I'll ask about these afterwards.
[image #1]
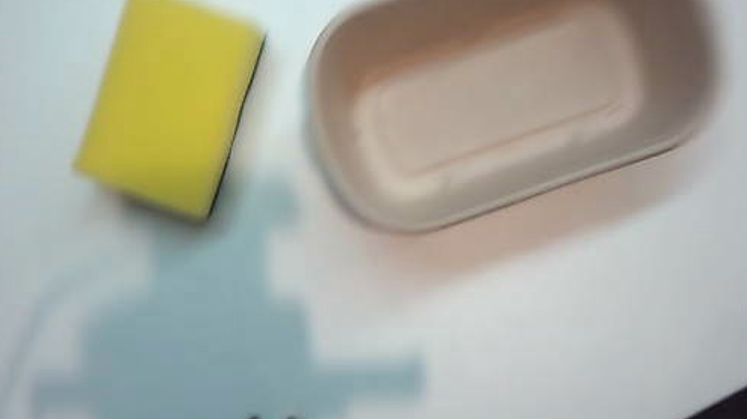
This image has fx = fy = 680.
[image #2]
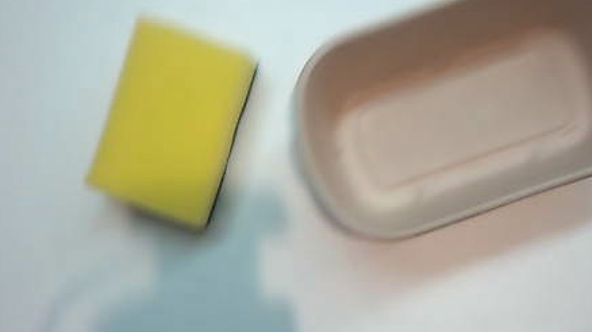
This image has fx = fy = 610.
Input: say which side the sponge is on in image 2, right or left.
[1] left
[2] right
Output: [1] left
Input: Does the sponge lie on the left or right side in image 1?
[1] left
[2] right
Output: [1] left
